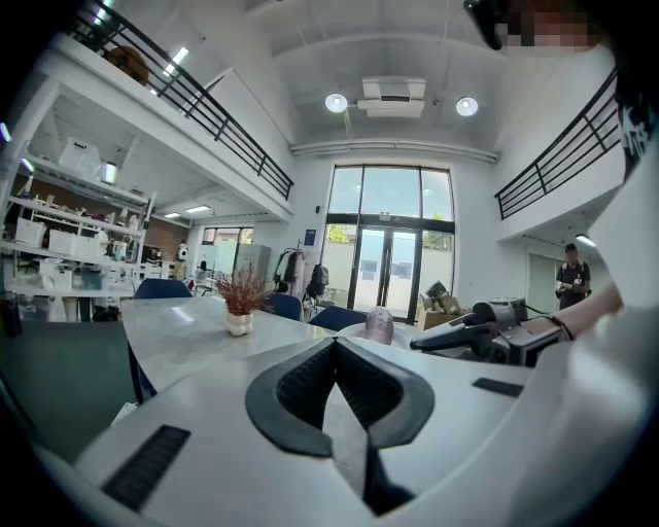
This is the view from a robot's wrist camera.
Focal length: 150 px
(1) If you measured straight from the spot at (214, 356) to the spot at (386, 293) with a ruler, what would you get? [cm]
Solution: Around 389.3 centimetres.
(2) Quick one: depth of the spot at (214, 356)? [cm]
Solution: The depth is 33.7 centimetres.
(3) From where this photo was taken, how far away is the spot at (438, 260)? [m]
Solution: About 3.541 metres.
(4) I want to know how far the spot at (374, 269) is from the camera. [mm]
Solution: 3942 millimetres.
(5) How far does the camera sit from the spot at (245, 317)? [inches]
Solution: It's roughly 20.4 inches from the lens.
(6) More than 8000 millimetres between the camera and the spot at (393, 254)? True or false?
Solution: false
